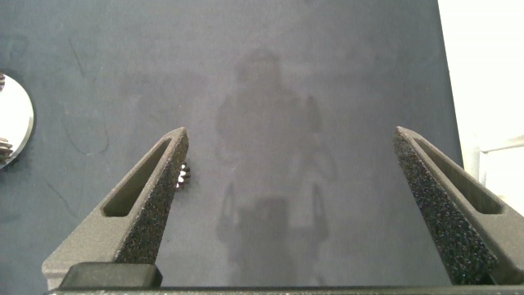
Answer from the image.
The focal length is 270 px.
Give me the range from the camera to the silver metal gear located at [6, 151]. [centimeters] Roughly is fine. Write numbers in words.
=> thirty-one centimetres
